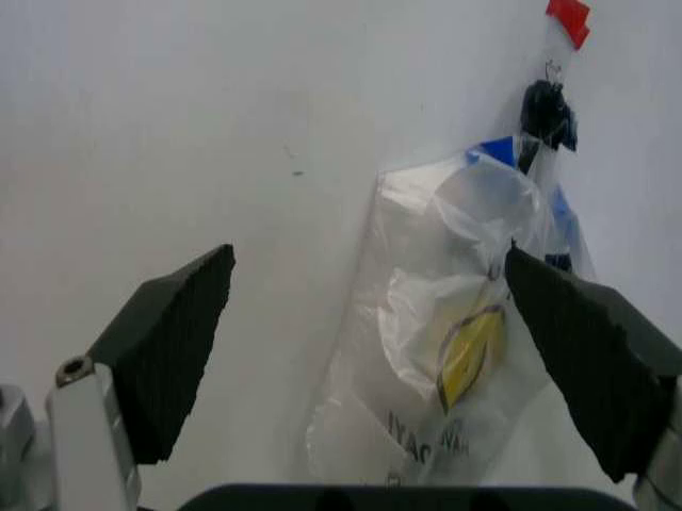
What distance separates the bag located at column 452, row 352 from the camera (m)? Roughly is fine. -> 0.39 m
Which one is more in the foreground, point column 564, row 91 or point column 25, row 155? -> point column 25, row 155
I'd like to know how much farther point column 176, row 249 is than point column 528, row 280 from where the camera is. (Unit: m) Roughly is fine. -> 0.27 m
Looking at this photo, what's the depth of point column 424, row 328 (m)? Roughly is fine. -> 0.38 m
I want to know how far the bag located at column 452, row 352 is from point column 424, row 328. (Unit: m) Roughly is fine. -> 0.04 m
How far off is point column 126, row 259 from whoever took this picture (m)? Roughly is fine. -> 0.38 m
